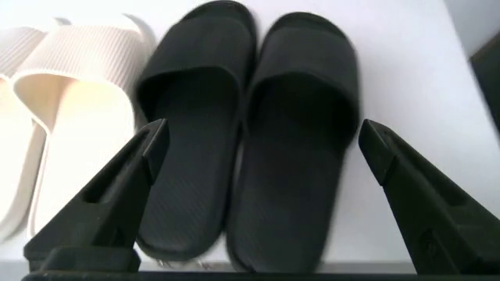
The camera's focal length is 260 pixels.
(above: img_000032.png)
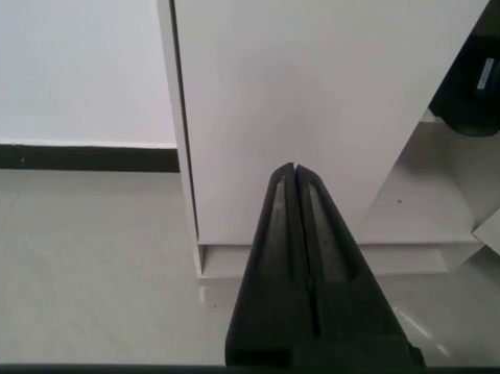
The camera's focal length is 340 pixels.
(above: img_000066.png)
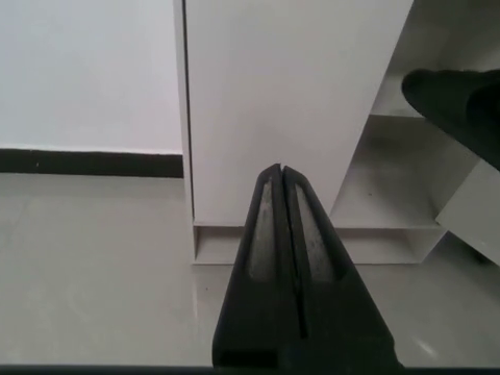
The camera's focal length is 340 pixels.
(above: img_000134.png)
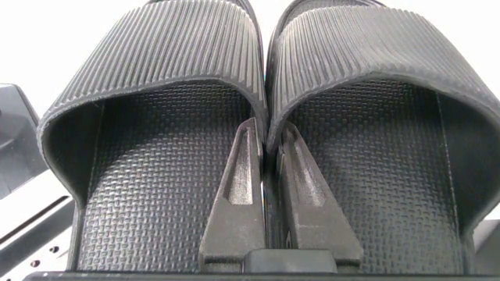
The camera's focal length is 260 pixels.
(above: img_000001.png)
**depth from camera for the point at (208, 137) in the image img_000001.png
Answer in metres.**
0.133

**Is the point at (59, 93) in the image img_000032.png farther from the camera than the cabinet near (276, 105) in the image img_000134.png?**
nope

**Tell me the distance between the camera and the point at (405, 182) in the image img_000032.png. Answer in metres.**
0.094

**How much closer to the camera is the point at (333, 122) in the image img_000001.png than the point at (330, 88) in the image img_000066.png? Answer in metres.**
0.121

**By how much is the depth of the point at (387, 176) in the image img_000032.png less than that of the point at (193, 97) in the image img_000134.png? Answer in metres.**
0.235

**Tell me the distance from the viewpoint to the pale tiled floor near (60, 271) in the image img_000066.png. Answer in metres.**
0.491

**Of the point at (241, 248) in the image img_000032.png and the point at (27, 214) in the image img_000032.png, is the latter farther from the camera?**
yep

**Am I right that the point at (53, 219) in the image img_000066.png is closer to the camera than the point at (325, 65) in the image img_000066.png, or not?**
nope

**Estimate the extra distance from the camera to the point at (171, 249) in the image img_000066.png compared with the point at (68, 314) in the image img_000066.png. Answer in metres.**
0.069

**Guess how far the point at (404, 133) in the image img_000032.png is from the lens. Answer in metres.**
0.250

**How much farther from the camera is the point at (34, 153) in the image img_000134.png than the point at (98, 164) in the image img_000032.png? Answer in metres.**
0.354

